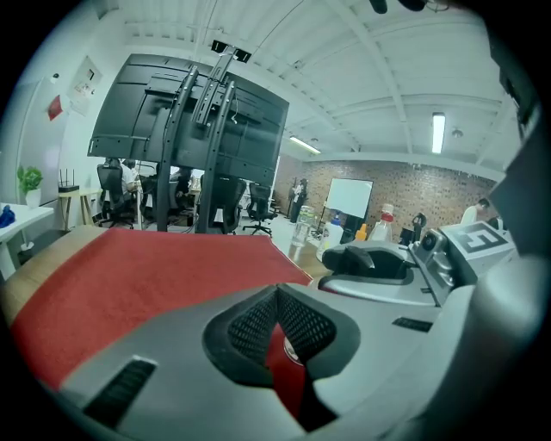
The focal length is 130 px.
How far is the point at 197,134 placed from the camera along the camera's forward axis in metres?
0.568

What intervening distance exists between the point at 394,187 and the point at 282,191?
13.164 feet

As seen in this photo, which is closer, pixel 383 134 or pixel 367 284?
pixel 367 284

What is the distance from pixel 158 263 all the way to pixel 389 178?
14.927 ft

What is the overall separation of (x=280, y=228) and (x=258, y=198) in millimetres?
1489

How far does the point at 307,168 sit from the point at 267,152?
5.219 meters

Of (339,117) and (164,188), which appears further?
(339,117)

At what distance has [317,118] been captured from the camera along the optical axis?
2.808m

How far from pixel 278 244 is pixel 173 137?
27.04 inches

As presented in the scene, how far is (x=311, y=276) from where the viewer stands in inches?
14.83

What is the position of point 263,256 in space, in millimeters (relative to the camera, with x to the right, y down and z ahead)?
(-40, 125, 418)

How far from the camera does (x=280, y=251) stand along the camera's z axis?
0.472 metres

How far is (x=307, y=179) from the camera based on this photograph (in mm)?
5463

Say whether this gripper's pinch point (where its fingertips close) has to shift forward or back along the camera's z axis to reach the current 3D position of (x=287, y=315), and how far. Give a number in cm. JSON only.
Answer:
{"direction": "back", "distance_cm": 2.6}

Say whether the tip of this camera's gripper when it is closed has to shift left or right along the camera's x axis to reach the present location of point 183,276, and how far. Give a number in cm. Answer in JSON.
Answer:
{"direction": "left", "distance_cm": 21.6}

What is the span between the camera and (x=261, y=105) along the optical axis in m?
0.730

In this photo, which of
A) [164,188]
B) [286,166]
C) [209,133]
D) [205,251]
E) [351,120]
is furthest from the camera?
[286,166]

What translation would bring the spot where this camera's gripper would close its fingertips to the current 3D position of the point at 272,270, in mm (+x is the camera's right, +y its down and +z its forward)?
(-18, 95, 246)

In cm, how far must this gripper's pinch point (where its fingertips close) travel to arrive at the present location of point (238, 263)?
27.5

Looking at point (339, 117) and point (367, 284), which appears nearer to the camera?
point (367, 284)

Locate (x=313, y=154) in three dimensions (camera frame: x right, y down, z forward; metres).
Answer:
(1.627, -2.760, 5.190)

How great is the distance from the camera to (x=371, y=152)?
10.950 ft

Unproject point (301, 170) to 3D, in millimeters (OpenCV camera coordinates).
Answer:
(1135, -2143, 5523)

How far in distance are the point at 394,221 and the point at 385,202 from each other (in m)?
0.585

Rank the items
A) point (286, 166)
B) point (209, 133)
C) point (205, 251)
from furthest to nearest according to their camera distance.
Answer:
1. point (286, 166)
2. point (209, 133)
3. point (205, 251)

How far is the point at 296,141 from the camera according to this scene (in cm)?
362.2

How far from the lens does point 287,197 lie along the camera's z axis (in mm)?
5487
